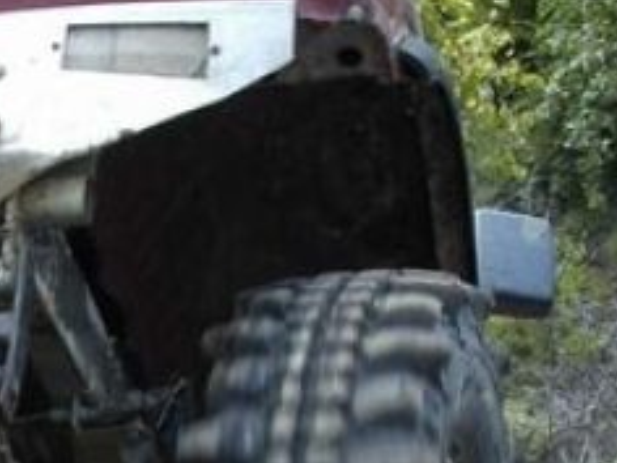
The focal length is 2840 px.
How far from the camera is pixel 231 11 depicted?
3.74m

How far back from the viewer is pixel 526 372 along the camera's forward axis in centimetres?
1830

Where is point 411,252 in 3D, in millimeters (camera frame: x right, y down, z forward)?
(174, 36, 4961)

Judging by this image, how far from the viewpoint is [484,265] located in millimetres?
4884

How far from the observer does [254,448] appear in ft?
11.9

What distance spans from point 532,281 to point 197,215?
0.59 meters

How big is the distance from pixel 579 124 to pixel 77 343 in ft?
49.6

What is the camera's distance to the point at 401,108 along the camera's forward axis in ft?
15.6

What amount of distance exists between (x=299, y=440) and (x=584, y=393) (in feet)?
47.5

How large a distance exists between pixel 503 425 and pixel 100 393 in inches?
30.6

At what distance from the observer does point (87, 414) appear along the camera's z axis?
391 centimetres

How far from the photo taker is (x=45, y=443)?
420 centimetres

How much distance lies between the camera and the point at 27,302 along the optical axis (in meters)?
3.60

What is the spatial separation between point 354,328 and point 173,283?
1.05 m

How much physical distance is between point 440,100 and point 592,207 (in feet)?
48.0

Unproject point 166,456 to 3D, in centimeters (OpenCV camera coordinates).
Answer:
(-21, 34, 431)

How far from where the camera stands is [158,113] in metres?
3.64

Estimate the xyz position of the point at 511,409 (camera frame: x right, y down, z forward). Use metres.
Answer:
(1.21, 1.08, 17.66)
